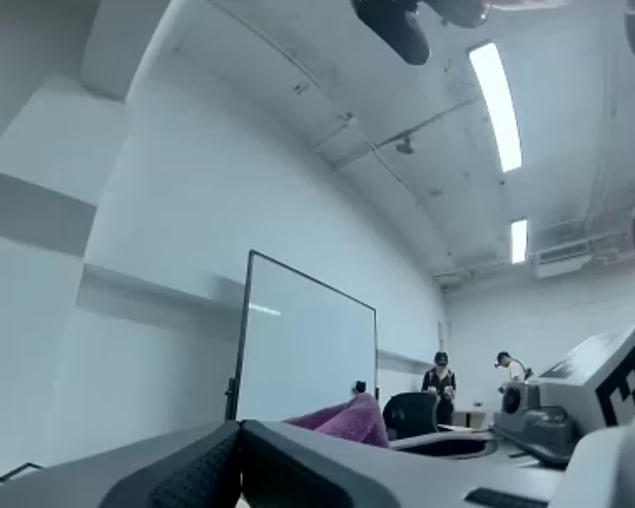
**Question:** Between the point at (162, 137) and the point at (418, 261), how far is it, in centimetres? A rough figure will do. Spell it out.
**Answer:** three hundred ninety-six centimetres

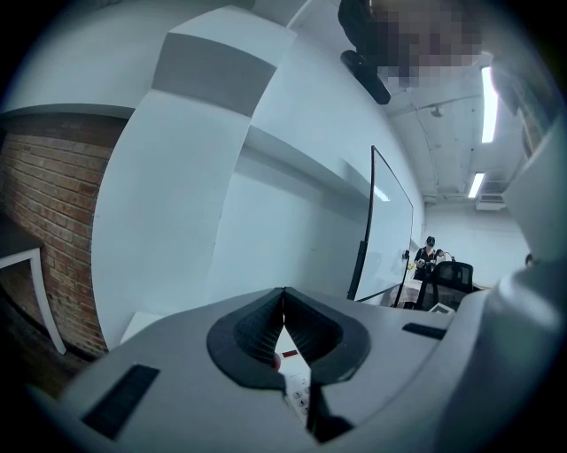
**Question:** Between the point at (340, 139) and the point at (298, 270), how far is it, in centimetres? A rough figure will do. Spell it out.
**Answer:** eighty-five centimetres

